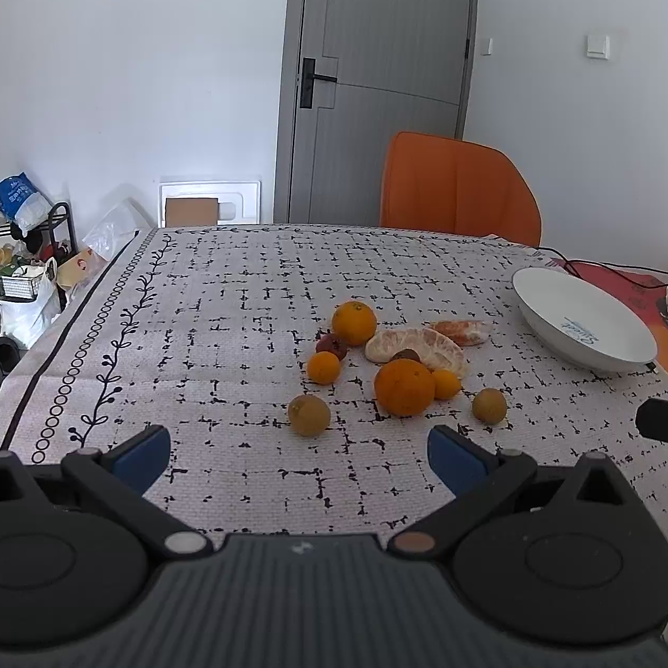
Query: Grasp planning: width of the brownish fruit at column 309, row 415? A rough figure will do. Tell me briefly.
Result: In reality, the brownish fruit at column 309, row 415 is 3 centimeters wide.
